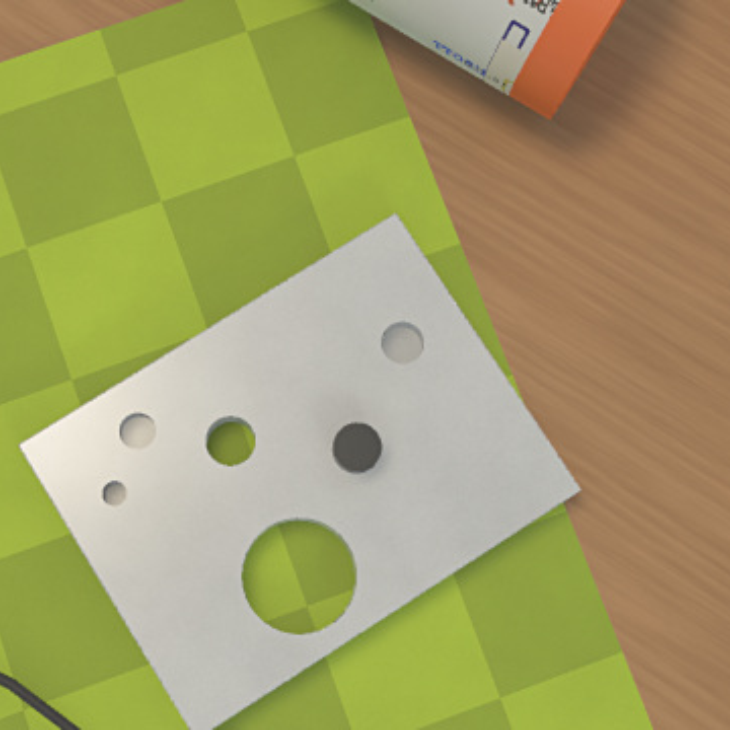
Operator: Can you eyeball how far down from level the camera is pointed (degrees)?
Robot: 79°
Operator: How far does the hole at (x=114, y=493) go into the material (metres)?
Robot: 0.009 m
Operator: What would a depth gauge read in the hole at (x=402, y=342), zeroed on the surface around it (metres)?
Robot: 0.007 m
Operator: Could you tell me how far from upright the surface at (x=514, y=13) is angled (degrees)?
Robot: 44°
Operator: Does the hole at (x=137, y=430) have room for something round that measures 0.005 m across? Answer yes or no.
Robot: yes
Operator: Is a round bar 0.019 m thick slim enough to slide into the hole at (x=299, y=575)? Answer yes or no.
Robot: yes
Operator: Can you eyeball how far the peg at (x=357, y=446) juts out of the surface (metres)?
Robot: 0.007 m
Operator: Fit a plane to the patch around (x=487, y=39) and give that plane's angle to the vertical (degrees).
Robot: 23°
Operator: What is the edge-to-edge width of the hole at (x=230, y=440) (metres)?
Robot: 0.016 m
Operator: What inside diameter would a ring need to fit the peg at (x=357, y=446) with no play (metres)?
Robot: 0.015 m
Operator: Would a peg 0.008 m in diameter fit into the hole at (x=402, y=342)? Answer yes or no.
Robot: yes
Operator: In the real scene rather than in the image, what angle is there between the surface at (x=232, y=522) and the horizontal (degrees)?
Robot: 0°
